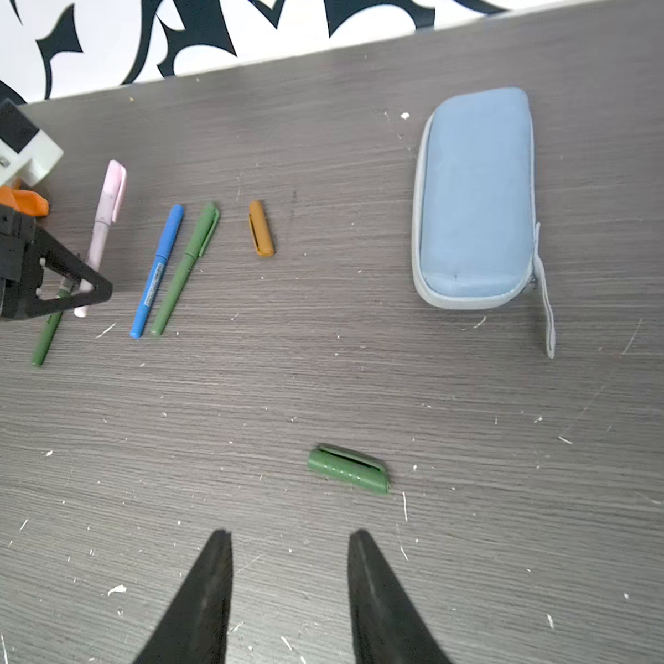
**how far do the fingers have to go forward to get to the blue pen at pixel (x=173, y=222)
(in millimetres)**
Approx. 334 millimetres

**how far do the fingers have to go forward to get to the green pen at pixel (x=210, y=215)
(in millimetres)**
Approx. 327 millimetres

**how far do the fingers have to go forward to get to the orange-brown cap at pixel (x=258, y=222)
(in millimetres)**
Approx. 301 millimetres

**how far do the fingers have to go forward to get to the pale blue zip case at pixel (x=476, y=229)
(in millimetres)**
Approx. 204 millimetres

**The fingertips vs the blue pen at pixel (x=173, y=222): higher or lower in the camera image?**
Lower

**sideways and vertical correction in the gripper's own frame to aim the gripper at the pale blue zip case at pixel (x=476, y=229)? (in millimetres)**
Right 134 millimetres, then up 32 millimetres

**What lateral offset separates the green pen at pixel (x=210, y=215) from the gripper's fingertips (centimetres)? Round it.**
Left 8 centimetres

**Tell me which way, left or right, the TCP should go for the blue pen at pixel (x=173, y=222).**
Left

